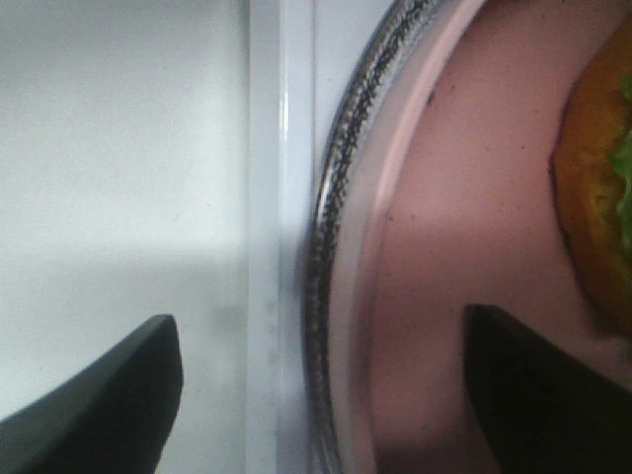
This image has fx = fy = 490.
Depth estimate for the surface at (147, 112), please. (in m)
Approximately 0.150 m.
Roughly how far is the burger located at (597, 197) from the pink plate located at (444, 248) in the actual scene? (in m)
Approximately 0.037 m.
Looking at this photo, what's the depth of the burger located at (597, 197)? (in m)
Approximately 0.117 m.
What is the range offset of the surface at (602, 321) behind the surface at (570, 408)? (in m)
Approximately 0.064 m.
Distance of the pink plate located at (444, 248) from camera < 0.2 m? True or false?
True.
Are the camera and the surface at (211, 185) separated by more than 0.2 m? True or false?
False.
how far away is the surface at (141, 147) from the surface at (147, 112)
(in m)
Approximately 0.011 m.
